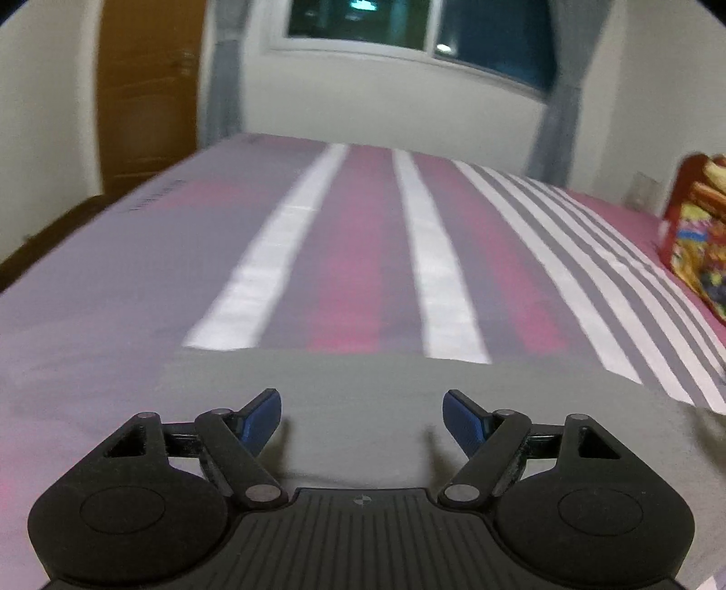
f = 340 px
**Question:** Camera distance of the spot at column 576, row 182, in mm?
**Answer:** 1637 millimetres.

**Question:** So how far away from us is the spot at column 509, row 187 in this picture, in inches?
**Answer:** 32.2 inches.

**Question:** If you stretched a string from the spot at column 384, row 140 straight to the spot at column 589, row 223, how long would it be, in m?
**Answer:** 1.166 metres.

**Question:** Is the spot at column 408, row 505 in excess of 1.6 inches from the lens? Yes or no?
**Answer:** Yes.

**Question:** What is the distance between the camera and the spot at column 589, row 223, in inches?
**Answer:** 27.9 inches.

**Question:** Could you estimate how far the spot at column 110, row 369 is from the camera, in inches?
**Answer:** 8.9 inches.

